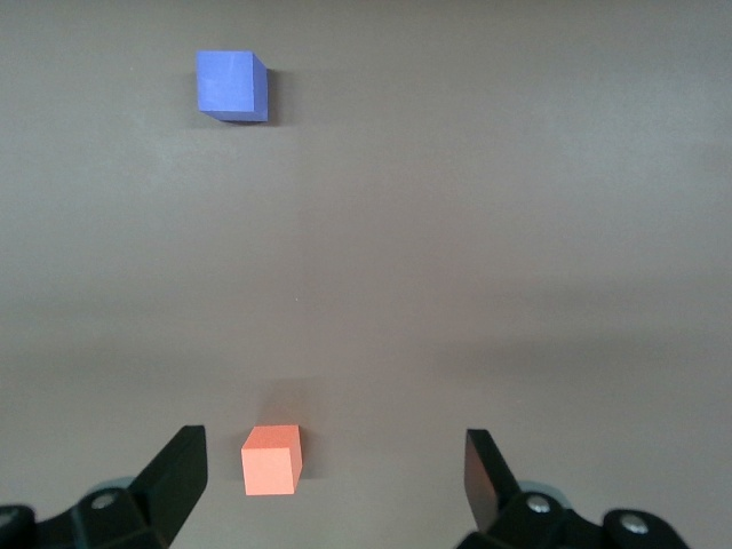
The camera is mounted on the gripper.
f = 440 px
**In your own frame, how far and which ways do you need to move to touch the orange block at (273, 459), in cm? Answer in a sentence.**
That's 10.2 cm to the left, 20.7 cm down and 35.6 cm forward.

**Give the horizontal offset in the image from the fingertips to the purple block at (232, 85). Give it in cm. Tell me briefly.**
Should be 12.7 cm to the left.

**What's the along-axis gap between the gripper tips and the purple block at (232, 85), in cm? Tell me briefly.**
32.2 cm forward.

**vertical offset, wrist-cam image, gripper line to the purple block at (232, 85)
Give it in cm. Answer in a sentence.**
Move 22.3 cm up.

